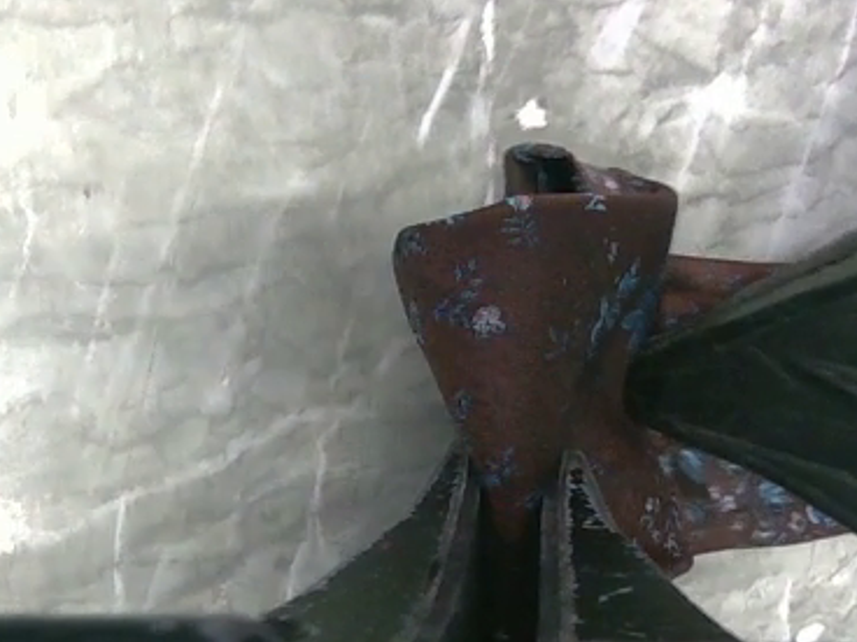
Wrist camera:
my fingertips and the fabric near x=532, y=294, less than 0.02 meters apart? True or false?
False
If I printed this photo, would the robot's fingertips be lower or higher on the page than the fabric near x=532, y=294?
Lower
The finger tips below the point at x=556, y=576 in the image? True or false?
False
